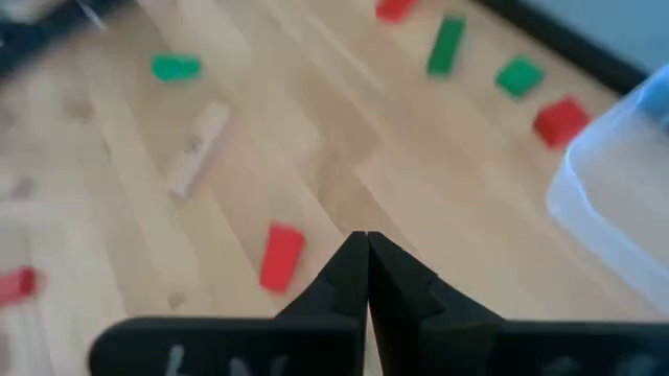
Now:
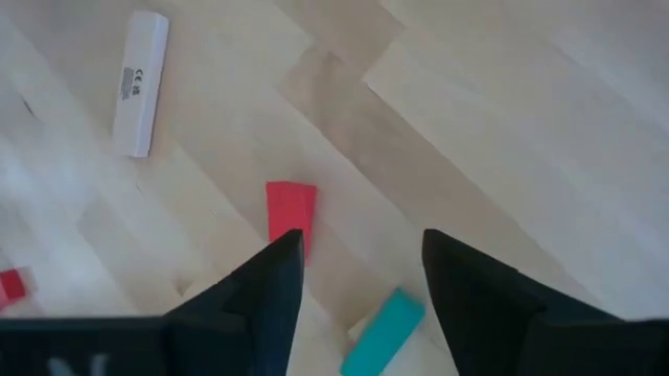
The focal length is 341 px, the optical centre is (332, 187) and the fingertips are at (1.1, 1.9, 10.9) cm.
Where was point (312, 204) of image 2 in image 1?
[299, 249]
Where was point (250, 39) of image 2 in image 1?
[283, 133]
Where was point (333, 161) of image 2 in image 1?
[322, 221]
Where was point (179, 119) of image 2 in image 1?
[219, 175]
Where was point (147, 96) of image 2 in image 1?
[202, 155]
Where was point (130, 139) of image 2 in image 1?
[181, 178]
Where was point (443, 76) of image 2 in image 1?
[406, 177]
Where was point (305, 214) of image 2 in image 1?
[293, 255]
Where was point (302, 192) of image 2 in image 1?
[295, 239]
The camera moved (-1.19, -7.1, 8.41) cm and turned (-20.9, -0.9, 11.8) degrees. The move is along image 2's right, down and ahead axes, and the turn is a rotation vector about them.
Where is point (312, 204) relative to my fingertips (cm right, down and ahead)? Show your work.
Same point in image 1: (299, 249)
Lens distortion: small
With the camera's turn undone = (299, 249) rotated by (20.9, 0.9, -11.8) degrees = (305, 129)
Shift in y = 129 - 204 = -75 px
Pixels from centre = 129 - 187 = -58 px
Depth = (focal length * move down - pixels from centre * move ahead) / shift = (341 * (-7.1) - (-58) * 8.41) / (-75) = (-2421.1 - (-487.78)) / (-75) = -1933.32 / (-75) = 25.8 cm
Right of the camera = (x - centre x) * depth / focal length = (312 - 332) * 25.8 / 341 = -1.5 cm
Down from the camera = (y - centre y) * depth / focal length = (204 - 187) * 25.8 / 341 = 1.3 cm
From the fingertips = (right, down, depth) - fingertips = (-1.5, 1.3, 25.8) - (1.1, 1.9, 10.9) = (-2.6, -0.6, 14.9) cm
Between the fingers? no
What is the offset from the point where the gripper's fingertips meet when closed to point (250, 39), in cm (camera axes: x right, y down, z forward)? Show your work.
Same point in image 1: (283, 133)
Lens distortion: small
With the camera's turn undone = (283, 133) rotated by (20.9, 0.9, -11.8) degrees = (257, 5)
Shift in y = 5 - 39 = -34 px
Pixels from centre = 5 - 187 = -182 px
Depth = (focal length * move down - pixels from centre * move ahead) / shift = (341 * (-7.1) - (-182) * 8.41) / (-34) = (-2421.1 - (-1530.62)) / (-34) = -890.48 / (-34) = 26.2 cm
Right of the camera: about -6.4 cm
Down from the camera: about -11.5 cm
From the fingertips = (right, down, depth) - fingertips = (-6.4, -11.5, 26.2) - (1.1, 1.9, 10.9) = (-7.5, -13.4, 15.3) cm
Between the fingers? no
